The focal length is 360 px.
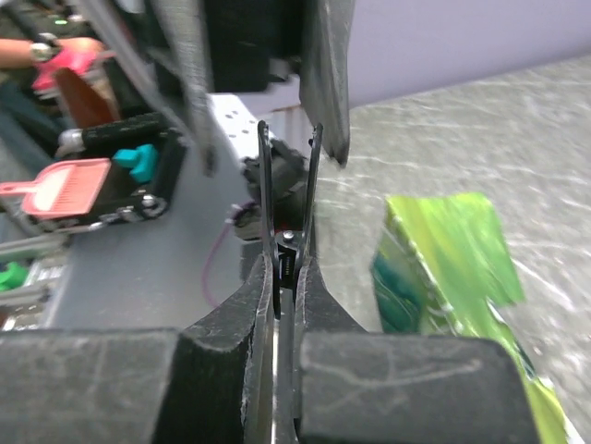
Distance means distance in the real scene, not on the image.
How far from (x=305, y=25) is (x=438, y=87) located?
2.221 feet

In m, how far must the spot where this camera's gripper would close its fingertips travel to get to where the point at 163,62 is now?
0.105

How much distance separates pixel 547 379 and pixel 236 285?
421mm

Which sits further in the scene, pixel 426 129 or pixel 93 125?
pixel 93 125

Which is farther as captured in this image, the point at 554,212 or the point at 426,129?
the point at 426,129

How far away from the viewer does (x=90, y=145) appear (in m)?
0.763

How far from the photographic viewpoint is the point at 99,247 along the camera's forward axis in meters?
0.703

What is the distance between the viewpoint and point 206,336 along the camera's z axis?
7.1 centimetres

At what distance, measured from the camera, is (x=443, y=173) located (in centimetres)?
60.2

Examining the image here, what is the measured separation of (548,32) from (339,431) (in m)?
0.879

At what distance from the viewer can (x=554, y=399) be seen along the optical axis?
236mm

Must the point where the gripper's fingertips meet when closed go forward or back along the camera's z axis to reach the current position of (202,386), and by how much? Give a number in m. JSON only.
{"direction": "back", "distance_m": 0.107}

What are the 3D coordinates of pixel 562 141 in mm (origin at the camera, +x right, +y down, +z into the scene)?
(420, -128, 580)

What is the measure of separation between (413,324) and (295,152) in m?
0.293

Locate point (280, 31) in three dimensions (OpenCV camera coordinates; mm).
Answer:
(-11, -94, 181)

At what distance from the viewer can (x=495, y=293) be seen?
0.306 meters

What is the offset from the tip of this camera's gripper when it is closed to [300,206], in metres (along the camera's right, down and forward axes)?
(0.002, -0.040, 0.435)

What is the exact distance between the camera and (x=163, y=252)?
652mm

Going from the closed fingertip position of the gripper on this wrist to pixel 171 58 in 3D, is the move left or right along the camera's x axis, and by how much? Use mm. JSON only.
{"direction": "left", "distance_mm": 52}

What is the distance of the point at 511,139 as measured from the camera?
607 mm

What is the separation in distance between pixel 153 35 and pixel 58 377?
168 millimetres

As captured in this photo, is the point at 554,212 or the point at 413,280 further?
the point at 554,212

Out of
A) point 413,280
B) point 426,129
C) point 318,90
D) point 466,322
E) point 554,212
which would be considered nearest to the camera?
point 318,90

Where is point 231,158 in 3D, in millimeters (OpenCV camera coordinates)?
(-148, -128, 757)

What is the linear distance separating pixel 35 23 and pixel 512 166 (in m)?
1.364

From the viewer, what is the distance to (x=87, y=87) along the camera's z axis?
2.600 ft

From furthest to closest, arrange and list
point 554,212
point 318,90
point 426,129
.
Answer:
point 426,129
point 554,212
point 318,90
